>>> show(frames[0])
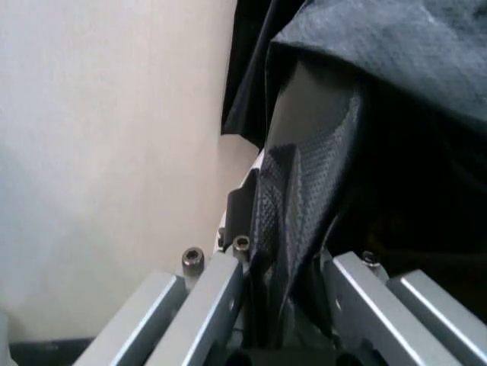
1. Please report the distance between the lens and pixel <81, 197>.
roughly 34.3 cm
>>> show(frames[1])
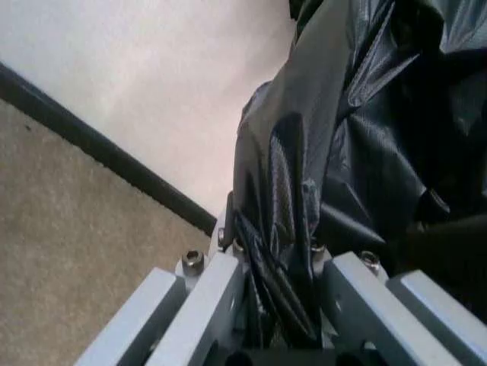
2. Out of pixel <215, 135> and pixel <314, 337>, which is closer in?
pixel <314, 337>
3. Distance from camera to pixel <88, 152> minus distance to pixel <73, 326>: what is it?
roughly 8.5 cm
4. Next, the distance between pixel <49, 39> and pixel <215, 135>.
roughly 24.7 cm
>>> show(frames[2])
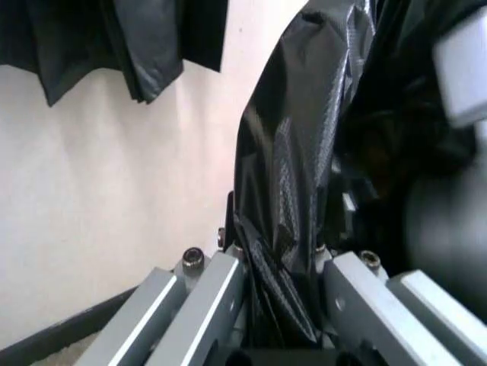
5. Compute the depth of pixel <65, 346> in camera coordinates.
roughly 46.2 cm
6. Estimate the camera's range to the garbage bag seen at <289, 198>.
roughly 8.4 cm
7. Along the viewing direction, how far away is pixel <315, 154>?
roughly 8.1 cm
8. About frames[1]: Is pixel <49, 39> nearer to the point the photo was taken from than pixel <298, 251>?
no
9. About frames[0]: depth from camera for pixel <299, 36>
roughly 8.8 cm
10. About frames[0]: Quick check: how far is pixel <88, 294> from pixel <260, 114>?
roughly 36.6 cm
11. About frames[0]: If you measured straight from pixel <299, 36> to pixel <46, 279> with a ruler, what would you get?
roughly 47.4 cm
